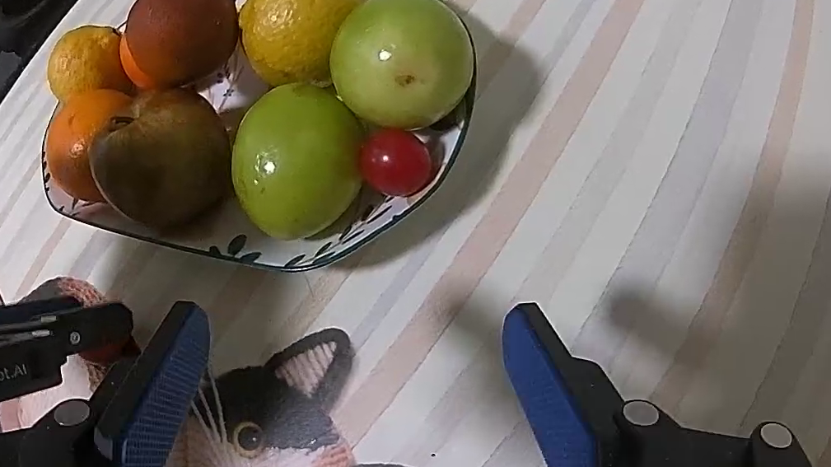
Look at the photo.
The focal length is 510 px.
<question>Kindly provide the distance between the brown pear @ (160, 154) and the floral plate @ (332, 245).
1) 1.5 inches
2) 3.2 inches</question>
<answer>2</answer>
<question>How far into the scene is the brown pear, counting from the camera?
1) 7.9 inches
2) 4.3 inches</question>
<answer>1</answer>
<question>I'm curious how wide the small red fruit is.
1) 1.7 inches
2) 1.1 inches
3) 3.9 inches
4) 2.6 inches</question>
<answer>2</answer>
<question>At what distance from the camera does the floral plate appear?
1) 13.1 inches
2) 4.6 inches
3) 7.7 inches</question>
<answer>3</answer>
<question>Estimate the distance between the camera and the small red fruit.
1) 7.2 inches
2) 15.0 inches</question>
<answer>1</answer>
